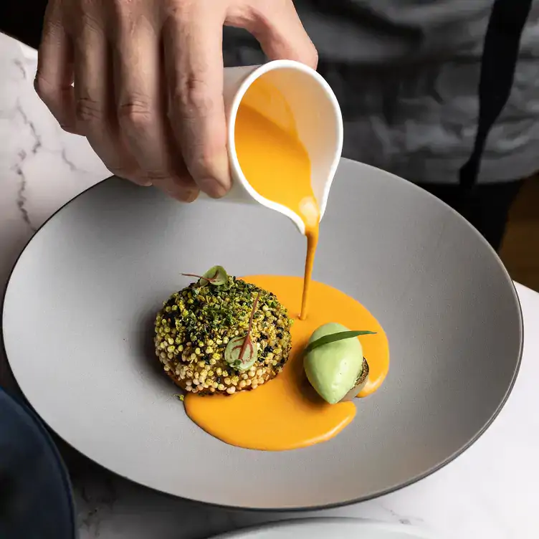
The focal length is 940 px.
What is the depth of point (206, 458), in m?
0.386
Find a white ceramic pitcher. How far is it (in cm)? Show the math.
Pixel: (305, 117)
Edge pixels: (274, 61), (304, 232)
Span in pixels = sqrt((304 - 274)^2 + (232 - 61)^2) = 174 px
Physical span: about 7.2 cm
Distance from the camera = focal length * physical span / span in pixels = 940 * 7.2 / 174 = 38.9 cm
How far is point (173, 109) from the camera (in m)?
0.348
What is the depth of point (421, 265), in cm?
45.8
